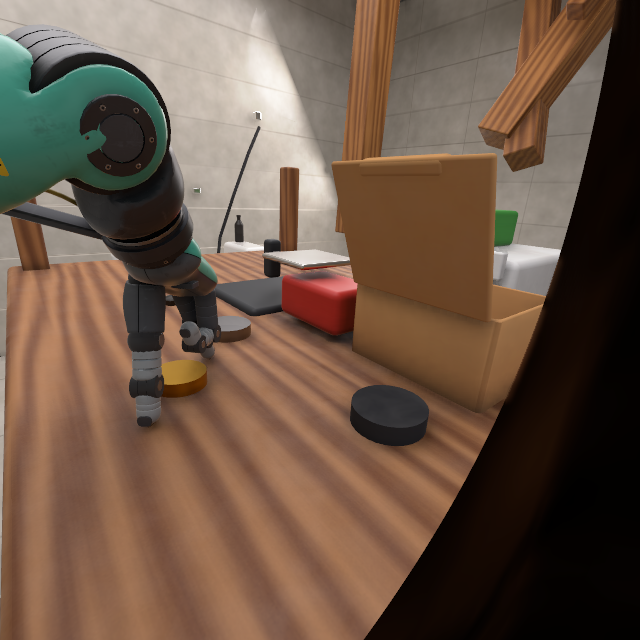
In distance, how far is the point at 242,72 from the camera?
8.586ft

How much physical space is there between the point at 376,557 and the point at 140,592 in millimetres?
138

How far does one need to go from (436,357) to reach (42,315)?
0.629 m

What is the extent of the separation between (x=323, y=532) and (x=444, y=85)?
366.6 centimetres

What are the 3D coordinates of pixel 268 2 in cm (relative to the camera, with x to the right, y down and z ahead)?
(-37.4, -230.8, 259.2)

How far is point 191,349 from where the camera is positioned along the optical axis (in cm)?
38.7

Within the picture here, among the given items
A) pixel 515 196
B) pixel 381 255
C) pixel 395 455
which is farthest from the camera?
pixel 515 196

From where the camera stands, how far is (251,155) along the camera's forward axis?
2838 mm

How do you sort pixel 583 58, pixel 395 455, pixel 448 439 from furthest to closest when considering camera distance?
1. pixel 583 58
2. pixel 448 439
3. pixel 395 455

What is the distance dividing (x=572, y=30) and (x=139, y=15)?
2360 millimetres

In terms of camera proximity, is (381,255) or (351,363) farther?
(351,363)

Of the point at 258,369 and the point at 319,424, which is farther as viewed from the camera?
the point at 258,369

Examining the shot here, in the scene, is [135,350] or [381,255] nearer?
[135,350]

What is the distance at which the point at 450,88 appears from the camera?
2.992 m

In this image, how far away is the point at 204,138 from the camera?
2.582m

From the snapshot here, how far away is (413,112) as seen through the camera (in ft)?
10.809

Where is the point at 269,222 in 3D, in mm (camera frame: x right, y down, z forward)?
(-441, -851, 3111)

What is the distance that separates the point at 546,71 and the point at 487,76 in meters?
1.346

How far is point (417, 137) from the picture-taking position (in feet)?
10.851

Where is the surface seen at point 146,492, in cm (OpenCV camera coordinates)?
(-12.8, 12.7, 26.3)

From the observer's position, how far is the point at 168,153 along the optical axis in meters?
0.227

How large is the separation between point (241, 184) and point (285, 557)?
2971 millimetres

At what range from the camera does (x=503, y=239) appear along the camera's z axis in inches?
63.65
